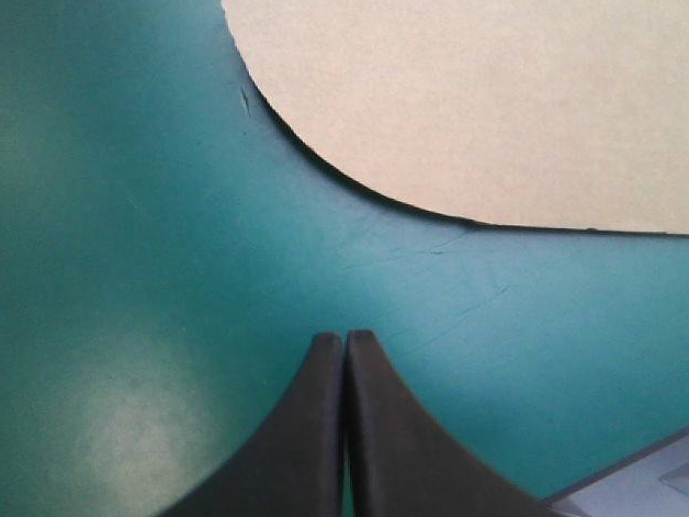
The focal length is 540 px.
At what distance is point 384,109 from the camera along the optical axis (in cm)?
19.3

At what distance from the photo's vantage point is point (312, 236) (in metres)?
0.190

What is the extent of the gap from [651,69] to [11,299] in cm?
23.8

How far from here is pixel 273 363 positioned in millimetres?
185

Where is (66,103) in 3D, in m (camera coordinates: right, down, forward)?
(-0.099, -0.055, 0.192)

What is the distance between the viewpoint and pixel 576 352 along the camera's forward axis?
188 mm

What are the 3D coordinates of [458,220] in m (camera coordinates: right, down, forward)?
(0.040, -0.014, 0.191)

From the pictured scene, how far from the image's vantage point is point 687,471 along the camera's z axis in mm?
184

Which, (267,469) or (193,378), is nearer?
(267,469)

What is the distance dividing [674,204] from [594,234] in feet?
0.096

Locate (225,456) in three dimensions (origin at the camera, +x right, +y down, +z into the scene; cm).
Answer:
(-3.9, 6.5, 18.3)

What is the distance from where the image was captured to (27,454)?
0.182 meters

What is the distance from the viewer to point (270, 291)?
188 mm

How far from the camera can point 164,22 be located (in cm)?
19.5

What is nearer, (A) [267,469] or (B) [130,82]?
(A) [267,469]

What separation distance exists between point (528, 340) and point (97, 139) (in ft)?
0.543

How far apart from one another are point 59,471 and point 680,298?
8.47 inches

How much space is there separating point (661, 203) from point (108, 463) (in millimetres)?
206

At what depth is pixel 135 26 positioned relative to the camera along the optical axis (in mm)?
195

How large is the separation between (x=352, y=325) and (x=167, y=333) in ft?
0.206
